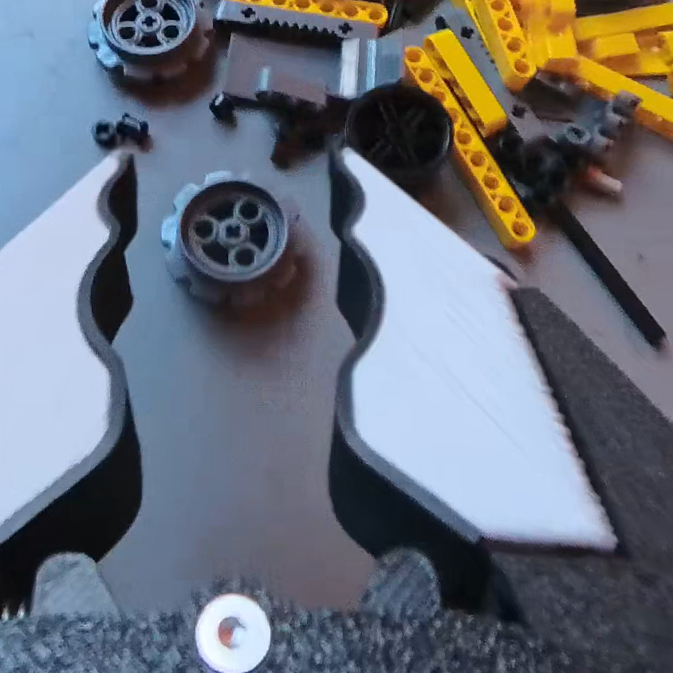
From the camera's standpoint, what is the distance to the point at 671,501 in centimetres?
7.7

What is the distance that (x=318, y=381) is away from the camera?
18.0 centimetres

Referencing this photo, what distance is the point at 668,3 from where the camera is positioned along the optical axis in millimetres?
216

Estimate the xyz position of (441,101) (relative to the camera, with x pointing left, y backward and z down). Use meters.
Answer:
(-0.029, -0.182, -0.068)

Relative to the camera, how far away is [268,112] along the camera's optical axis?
0.195 meters

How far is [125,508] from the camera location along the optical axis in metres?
0.076

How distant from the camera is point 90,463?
6.9 cm

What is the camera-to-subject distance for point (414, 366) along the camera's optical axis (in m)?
0.086

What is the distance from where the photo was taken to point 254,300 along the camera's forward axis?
0.583 ft

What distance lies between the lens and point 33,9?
18.9 cm
